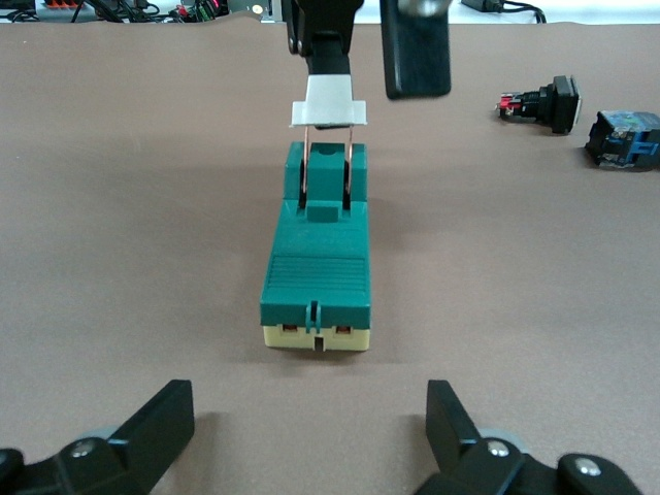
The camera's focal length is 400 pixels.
Check the wrist cam and decide if the hand goes up or down to aim at the load switch at (315, 270).
1: up
2: down
1
So how far away from us is the load switch at (315, 270) in this picture?
1: 6 inches
2: 14 inches
3: 3 inches
1
